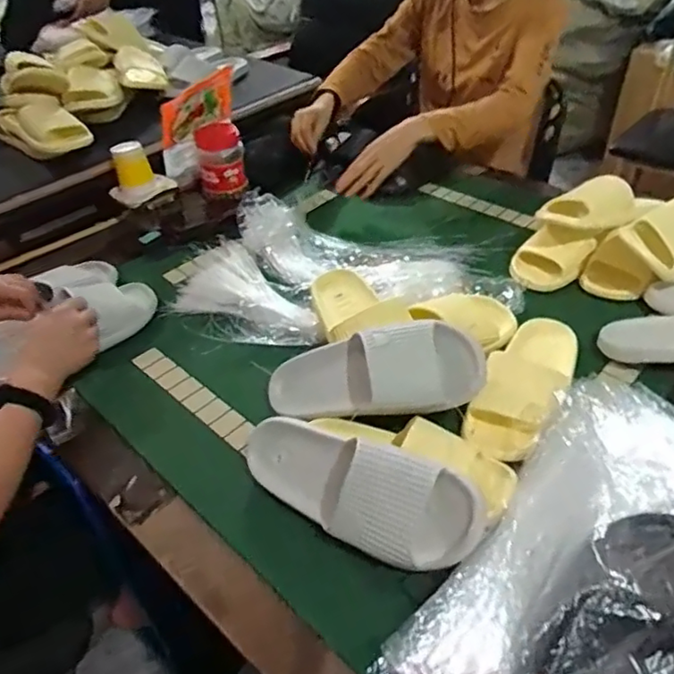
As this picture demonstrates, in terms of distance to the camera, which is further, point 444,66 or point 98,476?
point 444,66

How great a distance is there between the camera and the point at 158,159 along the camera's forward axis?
1.12m

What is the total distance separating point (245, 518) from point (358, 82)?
3.253 ft

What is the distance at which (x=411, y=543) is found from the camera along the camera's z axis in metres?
0.55

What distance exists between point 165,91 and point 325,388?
0.84m

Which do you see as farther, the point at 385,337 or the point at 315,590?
the point at 385,337

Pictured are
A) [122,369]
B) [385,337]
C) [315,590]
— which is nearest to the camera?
[315,590]

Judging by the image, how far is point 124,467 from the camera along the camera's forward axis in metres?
0.68

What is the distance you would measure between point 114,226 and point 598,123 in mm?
1787

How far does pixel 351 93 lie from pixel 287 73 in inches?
6.27

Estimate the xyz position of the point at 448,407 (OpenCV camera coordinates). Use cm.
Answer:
(12.3, 7.7, 65.1)

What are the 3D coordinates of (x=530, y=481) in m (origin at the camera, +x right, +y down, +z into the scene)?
(0.192, 0.143, 0.586)

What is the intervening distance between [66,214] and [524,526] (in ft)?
3.01

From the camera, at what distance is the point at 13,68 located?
103.7 cm

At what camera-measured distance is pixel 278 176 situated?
1282 millimetres

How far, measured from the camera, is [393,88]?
1590 mm

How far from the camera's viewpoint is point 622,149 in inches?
72.83

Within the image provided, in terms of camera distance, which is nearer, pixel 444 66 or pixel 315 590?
pixel 315 590

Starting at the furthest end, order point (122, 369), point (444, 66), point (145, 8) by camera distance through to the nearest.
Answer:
point (145, 8)
point (444, 66)
point (122, 369)

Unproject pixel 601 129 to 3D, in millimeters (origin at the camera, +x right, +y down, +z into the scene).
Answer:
(948, -745, 2115)

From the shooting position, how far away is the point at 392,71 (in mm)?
1345

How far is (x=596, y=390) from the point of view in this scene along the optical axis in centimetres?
63.1

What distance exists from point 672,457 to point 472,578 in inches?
9.45
